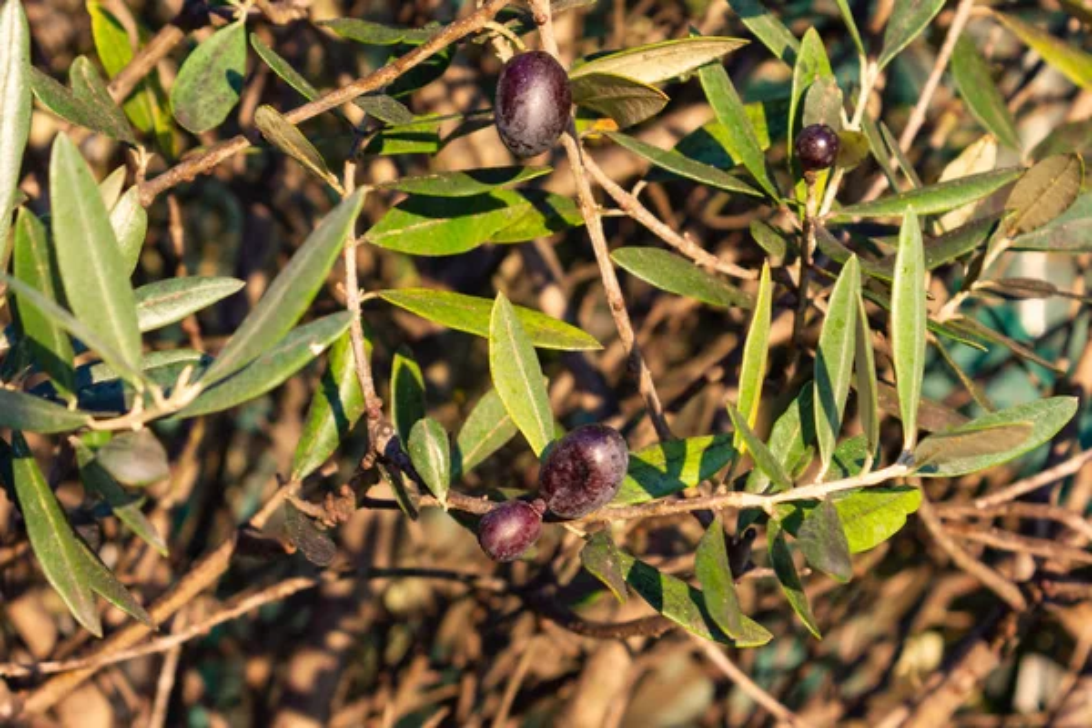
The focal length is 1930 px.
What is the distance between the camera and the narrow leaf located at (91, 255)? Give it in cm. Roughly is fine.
36 cm
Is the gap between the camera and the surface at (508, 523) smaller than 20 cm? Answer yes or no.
No
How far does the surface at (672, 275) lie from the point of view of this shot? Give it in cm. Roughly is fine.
47 cm
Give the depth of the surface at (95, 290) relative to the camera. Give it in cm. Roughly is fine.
36 cm
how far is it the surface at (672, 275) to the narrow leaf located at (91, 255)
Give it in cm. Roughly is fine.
16 cm
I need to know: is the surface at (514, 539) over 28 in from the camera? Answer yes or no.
No
